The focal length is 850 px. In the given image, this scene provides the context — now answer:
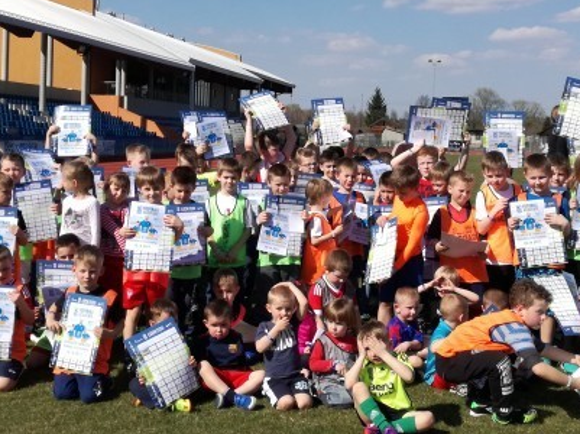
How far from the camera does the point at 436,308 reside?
8477mm

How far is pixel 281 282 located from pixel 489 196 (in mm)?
1983

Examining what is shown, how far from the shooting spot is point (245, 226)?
25.1ft

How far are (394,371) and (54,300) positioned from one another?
2.68m

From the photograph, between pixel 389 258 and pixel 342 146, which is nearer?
pixel 389 258

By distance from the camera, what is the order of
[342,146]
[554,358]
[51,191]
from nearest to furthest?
[554,358]
[51,191]
[342,146]

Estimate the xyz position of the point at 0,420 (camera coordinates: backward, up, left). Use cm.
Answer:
(-596, -135, 194)

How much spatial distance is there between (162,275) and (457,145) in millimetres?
3770

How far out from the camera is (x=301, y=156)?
29.1 feet

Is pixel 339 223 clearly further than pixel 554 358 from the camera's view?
Yes

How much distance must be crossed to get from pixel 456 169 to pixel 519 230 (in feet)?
3.38

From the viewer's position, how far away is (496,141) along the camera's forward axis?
28.9 feet

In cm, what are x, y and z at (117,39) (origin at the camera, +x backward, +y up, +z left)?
(-3530, 739, 718)

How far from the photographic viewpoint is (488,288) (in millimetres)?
7551

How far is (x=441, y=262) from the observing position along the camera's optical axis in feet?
25.2

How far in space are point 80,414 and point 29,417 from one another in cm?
33

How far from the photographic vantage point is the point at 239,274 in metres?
7.78

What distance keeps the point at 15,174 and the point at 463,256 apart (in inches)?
161

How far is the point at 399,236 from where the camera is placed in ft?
24.4

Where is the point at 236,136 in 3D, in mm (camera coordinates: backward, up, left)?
(-10404, 983, 651)

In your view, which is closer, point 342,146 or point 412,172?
point 412,172

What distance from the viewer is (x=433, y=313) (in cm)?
848

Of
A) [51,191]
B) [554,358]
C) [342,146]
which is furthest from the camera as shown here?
[342,146]
